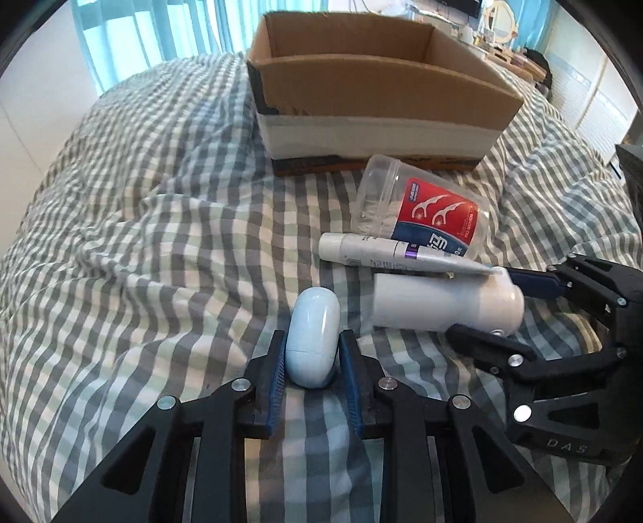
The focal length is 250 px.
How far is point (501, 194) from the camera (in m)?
0.198
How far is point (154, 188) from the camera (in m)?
0.181
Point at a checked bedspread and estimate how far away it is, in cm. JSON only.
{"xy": [140, 241], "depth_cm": 14.9}
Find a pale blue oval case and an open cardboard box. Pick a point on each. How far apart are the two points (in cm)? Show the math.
Pale blue oval case: at (314, 334), depth ≈ 10.2 cm
Open cardboard box: at (373, 100), depth ≈ 12.5 cm
Gap in the image plane ≈ 14.1 cm
Depth gap = 12.5 - 10.2 = 2.3 cm
Distance = √(gap in the image plane² + depth gap²) = √(14.1² + 2.3²) = 14.3 cm
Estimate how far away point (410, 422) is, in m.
0.057
